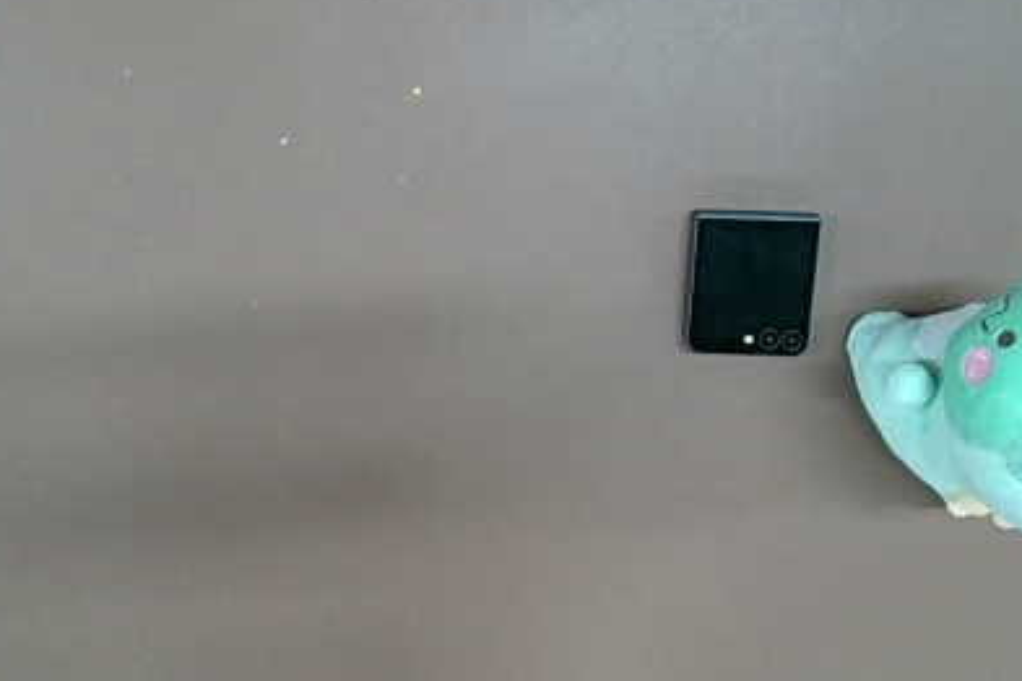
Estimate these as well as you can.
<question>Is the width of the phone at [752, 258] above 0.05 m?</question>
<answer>yes</answer>
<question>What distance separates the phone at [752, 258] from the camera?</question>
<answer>approx. 0.580 m</answer>
